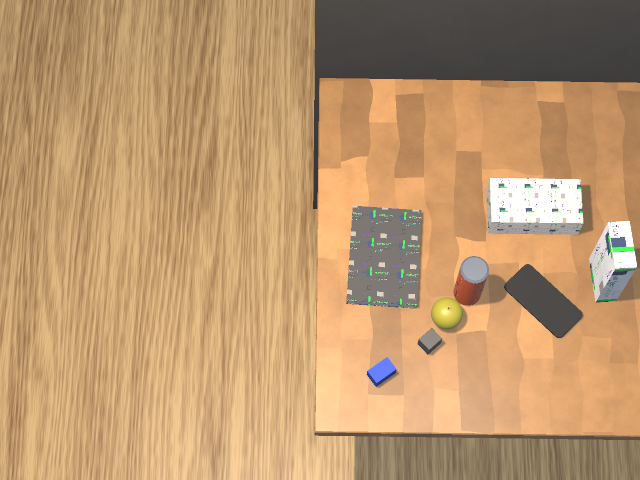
What distance separates the book at (x=384, y=257) from the camera in cm?

Along the camera's viewing axis, the book at (x=384, y=257) is 266cm out.

distance camera the phone at (x=543, y=301)
Measure in cm.

The camera sees the phone at (x=543, y=301) at a depth of 265cm.

How far is the phone at (x=543, y=301) to the spot at pixel (x=100, y=479) in cm?

The real-world distance between the phone at (x=543, y=301) and the spot at pixel (x=100, y=479) is approximately 117cm.

The spot at pixel (x=579, y=180) is how far from the box at (x=534, y=206) in cm?

The box at (x=534, y=206) and the spot at pixel (x=579, y=180) are 11cm apart.

